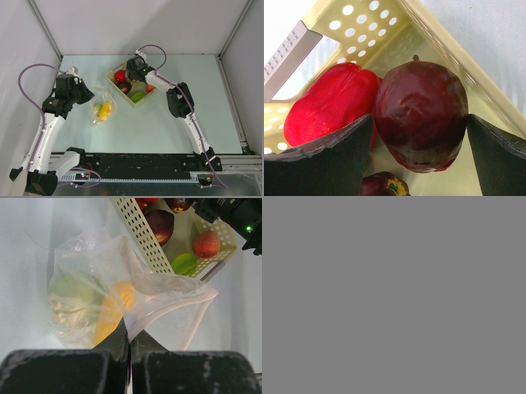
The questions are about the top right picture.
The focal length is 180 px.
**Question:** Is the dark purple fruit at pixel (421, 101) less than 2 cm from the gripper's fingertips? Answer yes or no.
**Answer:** no

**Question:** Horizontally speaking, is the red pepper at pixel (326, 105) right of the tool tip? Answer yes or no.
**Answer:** no

